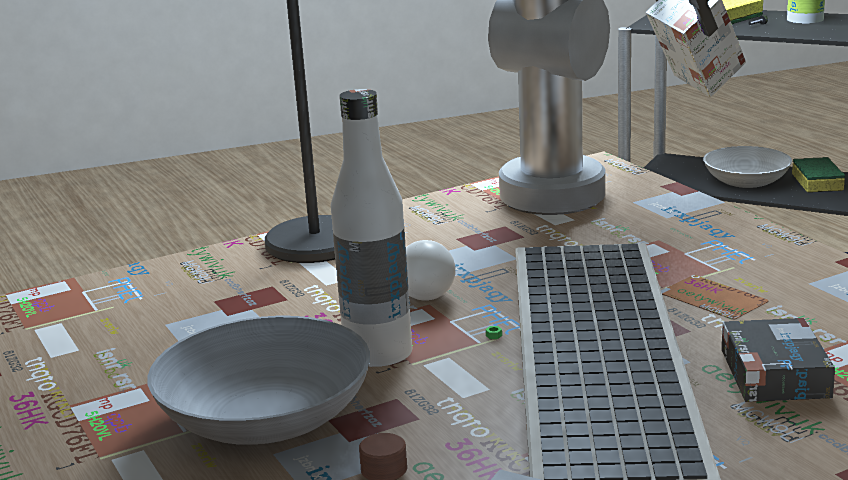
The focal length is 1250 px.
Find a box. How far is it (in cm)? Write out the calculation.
Position in the image: (777, 360)
Endpoints: (727, 361), (828, 357)
Apparent size = sqrt((828 - 727)^2 + (361 - 357)^2) = 101 px
Physical size: about 8.0 cm
Distance = focal length * physical size / apparent size = 1250 * 8.0 / 101 = 99.0 cm
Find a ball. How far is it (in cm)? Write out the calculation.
Position in the image: (429, 269)
Endpoints: (429, 240), (433, 298)
Apparent size = sqrt((433 - 429)^2 + (298 - 240)^2) = 58 px
Physical size: about 5.4 cm
Distance = focal length * physical size / apparent size = 1250 * 5.4 / 58 = 116.4 cm
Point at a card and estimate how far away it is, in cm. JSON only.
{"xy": [714, 297], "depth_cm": 115.4}
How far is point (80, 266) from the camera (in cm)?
329.7
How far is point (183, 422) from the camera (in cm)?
92.5
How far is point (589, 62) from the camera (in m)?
1.335
